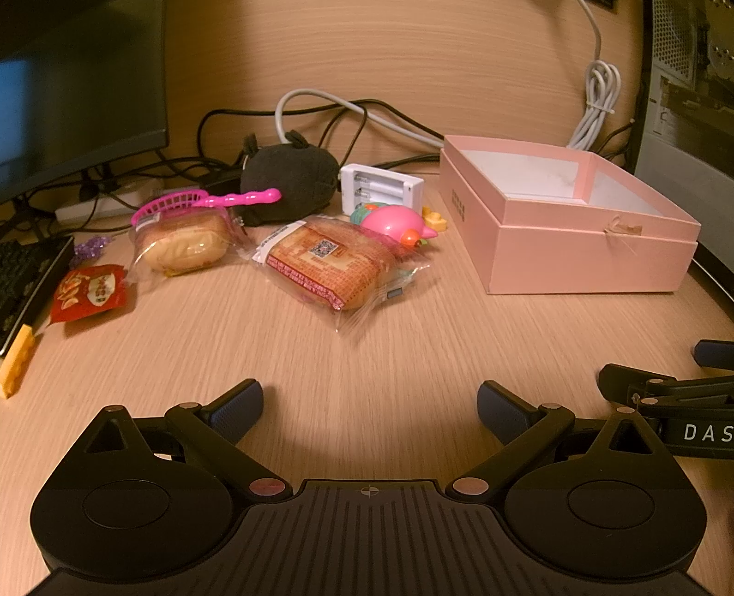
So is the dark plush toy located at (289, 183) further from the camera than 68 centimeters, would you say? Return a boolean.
false
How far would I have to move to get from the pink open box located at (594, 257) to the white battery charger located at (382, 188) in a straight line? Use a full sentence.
The distance from the pink open box located at (594, 257) to the white battery charger located at (382, 188) is 17.4 centimeters.
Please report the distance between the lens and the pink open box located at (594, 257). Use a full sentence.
The pink open box located at (594, 257) appears at a camera distance of 19.7 centimeters.
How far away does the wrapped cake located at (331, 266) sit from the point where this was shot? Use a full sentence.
Seen from the camera, the wrapped cake located at (331, 266) lies at a depth of 18.9 centimeters.
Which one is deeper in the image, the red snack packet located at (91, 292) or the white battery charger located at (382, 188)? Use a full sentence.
For the white battery charger located at (382, 188) versus the red snack packet located at (91, 292), the deeper object is the white battery charger.
